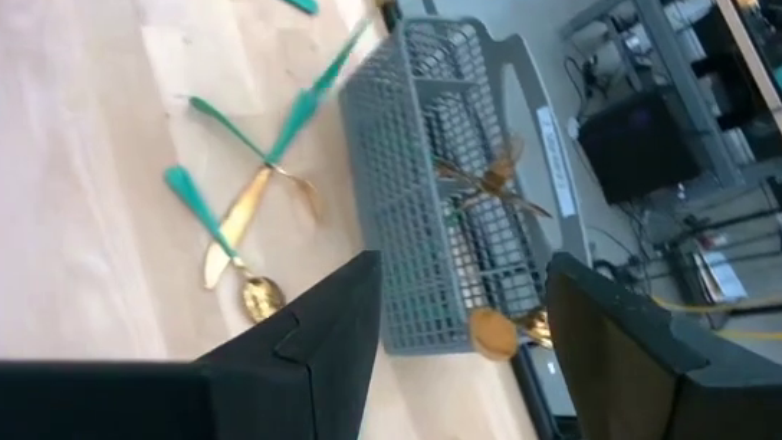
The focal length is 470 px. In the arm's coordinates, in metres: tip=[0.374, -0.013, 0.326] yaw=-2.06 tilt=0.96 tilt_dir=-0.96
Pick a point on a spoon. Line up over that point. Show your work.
Spoon: pixel (263, 295)
Going straight down, the gripper lands at: (198, 367)
Error right in the image ≈ 0.041 m
Error up in the image ≈ 0.061 m
Image right, in the arm's axes = (cos(yaw), sin(yaw)) = (cos(-2.06), sin(-2.06)) = (-0.470, -0.883)
Image up, in the arm's axes = (-sin(yaw), cos(yaw)) = (0.883, -0.470)
Move = error right × image right + error up × image up = 0.041 × (-0.470, -0.883) + 0.061 × (0.883, -0.470) = (0.035, -0.065) m
New position = tip + move = (0.374, -0.013) + (0.035, -0.065) = (0.409, -0.078) m
Distance to move = √(0.035² + (-0.065)²) = 0.074 m
Already lined up (within 0.02 m)? 0.074 ≥ 0.02, so no
